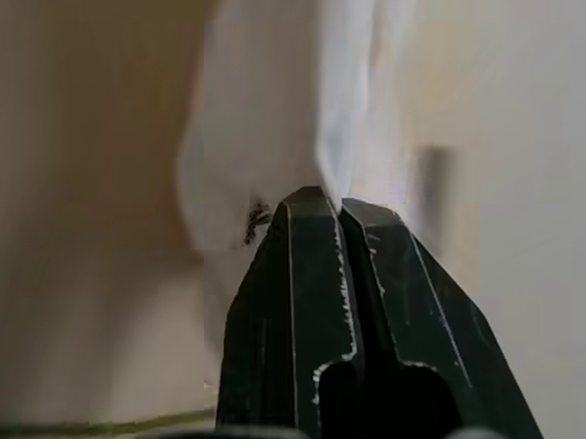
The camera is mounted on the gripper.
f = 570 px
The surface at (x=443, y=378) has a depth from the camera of 2.3 inches.
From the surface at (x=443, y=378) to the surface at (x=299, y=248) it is 0.8 inches.
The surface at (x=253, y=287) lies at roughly 2.7 inches from the camera.
